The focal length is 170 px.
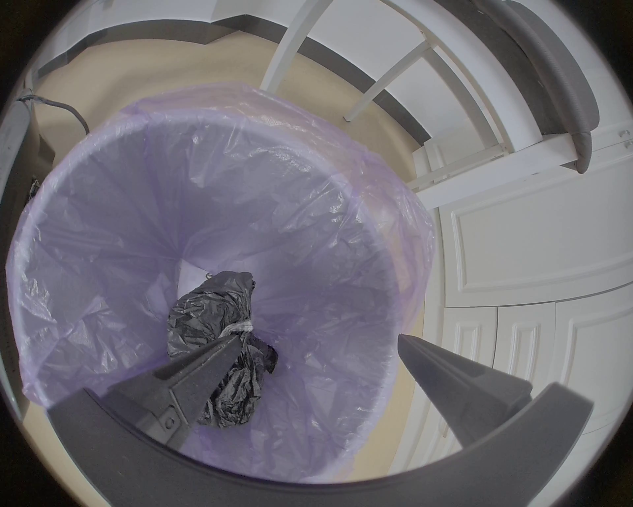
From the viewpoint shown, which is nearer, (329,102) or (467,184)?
(467,184)

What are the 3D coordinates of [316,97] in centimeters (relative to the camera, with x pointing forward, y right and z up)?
(47.4, 0.1, 55.0)

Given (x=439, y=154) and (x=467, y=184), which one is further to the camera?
(x=439, y=154)

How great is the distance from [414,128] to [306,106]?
2.528 feet

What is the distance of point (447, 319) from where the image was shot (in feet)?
1.538

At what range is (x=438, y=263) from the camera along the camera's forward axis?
0.560 m

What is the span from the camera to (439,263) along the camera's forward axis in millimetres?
558

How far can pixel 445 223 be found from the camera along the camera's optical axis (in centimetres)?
55.8

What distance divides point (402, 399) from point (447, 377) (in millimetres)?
643

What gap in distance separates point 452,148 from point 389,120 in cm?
41.0

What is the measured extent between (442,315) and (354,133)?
2.370 feet

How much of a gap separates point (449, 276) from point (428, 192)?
49.9 centimetres

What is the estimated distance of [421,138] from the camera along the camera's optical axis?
837 mm

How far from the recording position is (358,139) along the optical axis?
54.5 centimetres

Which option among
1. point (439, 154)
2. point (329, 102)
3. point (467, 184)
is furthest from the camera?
point (439, 154)

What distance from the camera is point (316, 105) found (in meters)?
0.466

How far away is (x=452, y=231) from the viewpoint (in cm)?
52.7

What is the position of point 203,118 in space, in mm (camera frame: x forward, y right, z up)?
(61, -55, 67)

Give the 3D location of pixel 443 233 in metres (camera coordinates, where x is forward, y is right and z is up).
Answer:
(0.561, 0.492, 0.079)

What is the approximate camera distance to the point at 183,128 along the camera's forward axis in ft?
0.198

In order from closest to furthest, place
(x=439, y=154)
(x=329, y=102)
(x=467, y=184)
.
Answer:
(x=467, y=184) < (x=329, y=102) < (x=439, y=154)

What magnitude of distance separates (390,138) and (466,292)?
76.0 cm
